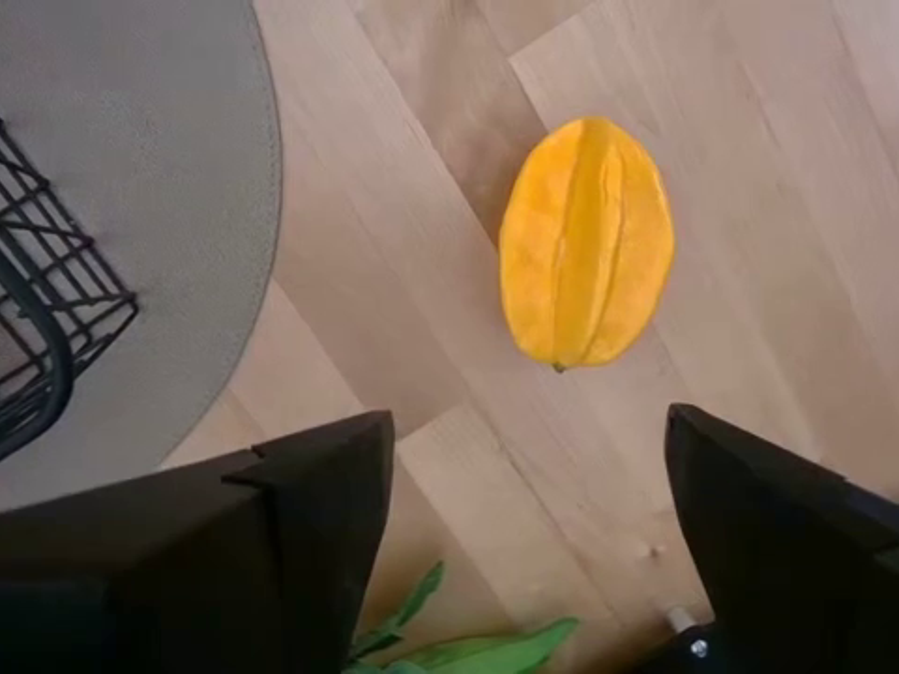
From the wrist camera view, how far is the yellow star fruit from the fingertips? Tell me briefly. Roughly 5.4 in.
